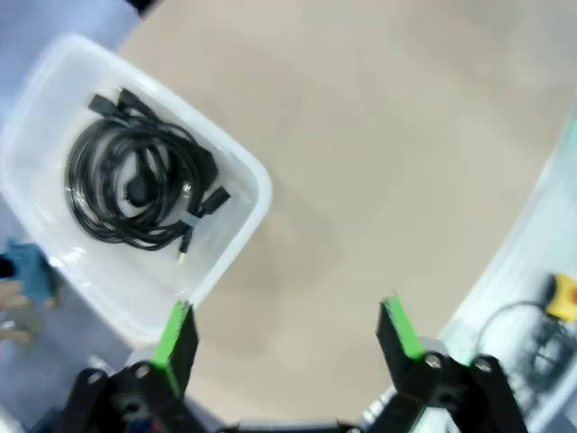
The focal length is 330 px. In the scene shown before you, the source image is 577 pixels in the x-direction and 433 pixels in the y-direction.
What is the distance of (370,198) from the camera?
383 millimetres

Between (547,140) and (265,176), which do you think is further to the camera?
(547,140)

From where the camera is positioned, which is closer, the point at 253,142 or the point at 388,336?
the point at 388,336

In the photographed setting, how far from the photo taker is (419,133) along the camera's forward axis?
0.38 meters

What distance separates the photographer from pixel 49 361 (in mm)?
1368

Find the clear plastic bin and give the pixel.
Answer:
(254, 179)

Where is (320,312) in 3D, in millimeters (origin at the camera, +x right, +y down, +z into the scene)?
(40, 110, 388)

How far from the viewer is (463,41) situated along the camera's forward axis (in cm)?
37.2

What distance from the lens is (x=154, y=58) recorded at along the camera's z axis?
0.39 metres

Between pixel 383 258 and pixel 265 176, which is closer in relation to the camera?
pixel 265 176

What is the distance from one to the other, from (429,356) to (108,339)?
63.89 inches

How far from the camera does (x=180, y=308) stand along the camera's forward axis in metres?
0.13

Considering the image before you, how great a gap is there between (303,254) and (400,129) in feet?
0.65

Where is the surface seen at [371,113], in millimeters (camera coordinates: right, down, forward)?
(104, -135, 381)

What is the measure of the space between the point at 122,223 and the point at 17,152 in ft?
0.62

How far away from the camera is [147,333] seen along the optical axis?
280 millimetres

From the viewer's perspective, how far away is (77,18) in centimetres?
127.9

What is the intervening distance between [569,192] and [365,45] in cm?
54.2
